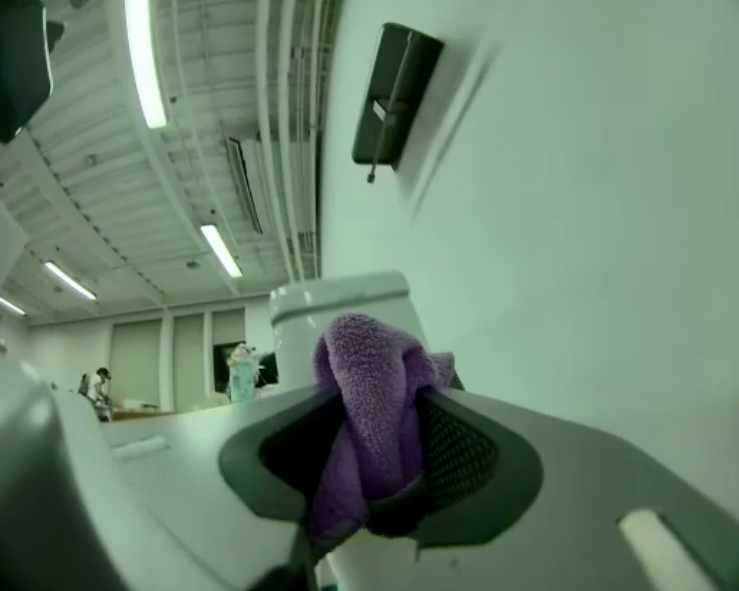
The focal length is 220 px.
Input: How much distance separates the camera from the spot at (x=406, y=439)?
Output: 9.7 centimetres
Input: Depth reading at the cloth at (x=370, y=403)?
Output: 9.3 centimetres
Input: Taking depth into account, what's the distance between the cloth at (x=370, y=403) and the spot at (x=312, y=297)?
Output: 9.2 centimetres
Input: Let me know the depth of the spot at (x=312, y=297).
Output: 16.0 centimetres
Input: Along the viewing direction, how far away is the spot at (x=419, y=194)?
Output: 38.8 centimetres
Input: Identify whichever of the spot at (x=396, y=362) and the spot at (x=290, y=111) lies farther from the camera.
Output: the spot at (x=290, y=111)
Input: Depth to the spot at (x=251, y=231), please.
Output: 291.0 centimetres
